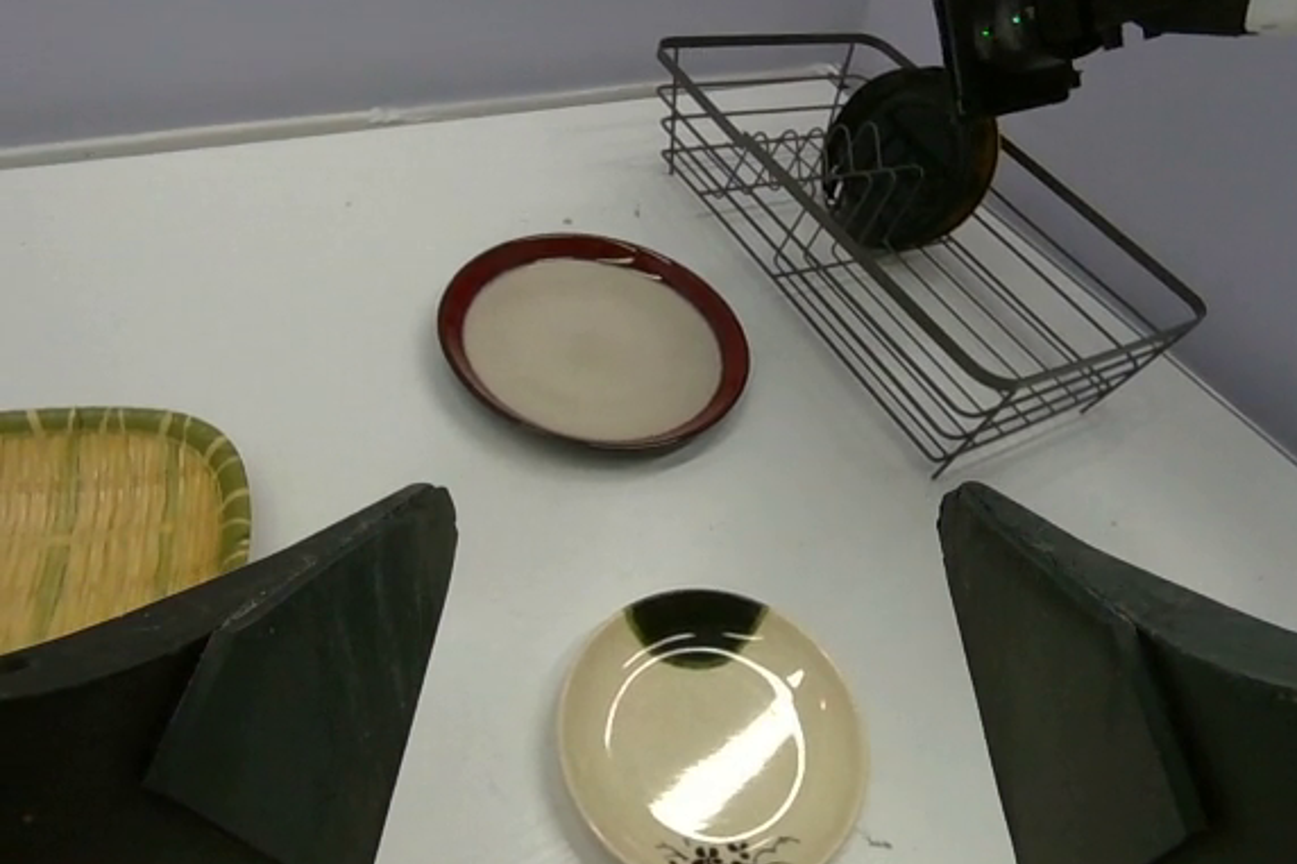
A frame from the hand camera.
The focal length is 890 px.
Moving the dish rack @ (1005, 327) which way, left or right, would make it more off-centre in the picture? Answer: right
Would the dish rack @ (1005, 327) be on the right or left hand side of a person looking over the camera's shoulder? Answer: right
